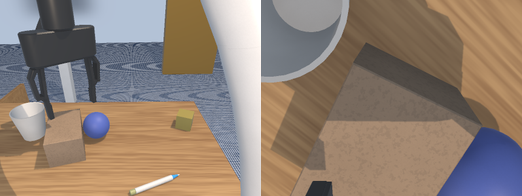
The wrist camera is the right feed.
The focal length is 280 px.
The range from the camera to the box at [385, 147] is 6 inches.
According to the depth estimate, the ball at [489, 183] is 7 inches from the camera.
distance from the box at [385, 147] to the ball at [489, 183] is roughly 3 inches
